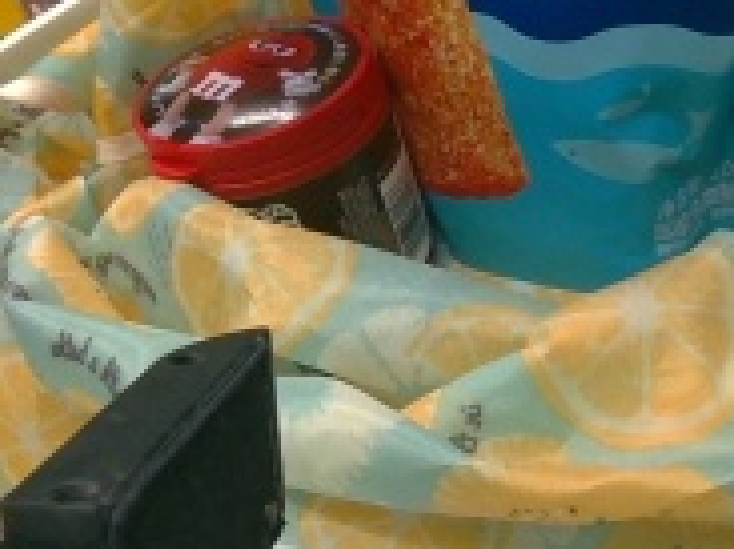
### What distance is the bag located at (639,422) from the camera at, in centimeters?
Somewhere near 15.8 cm.

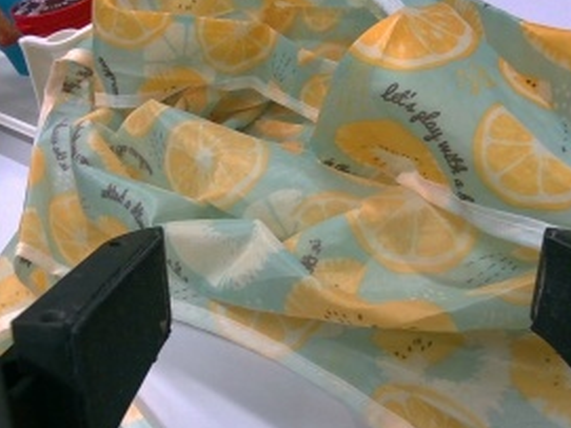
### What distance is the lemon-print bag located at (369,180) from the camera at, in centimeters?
Somewhere near 17.1 cm.

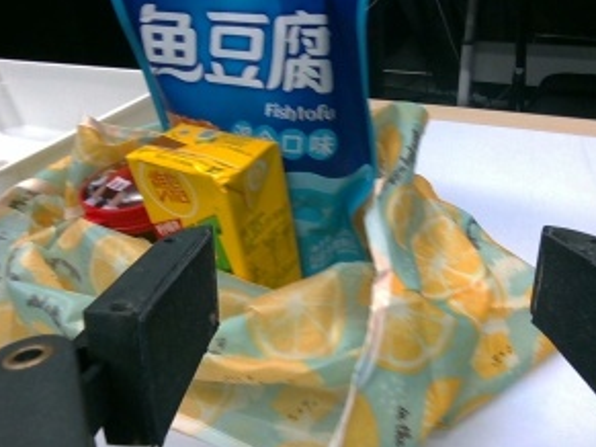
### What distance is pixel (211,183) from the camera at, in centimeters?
Somewhere near 19.5 cm.

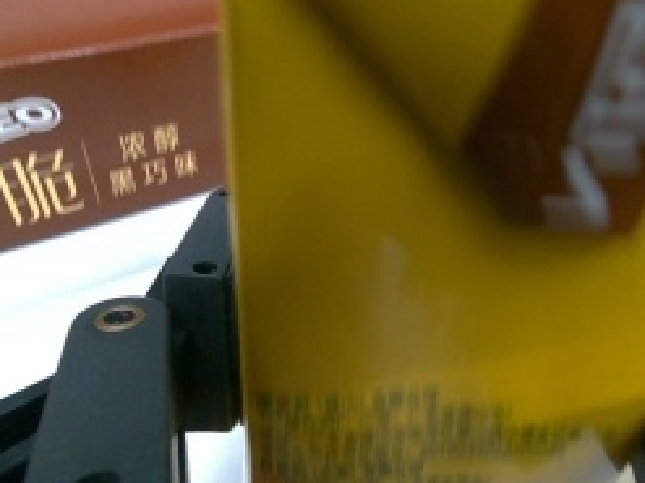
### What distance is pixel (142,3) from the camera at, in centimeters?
Somewhere near 17.1 cm.

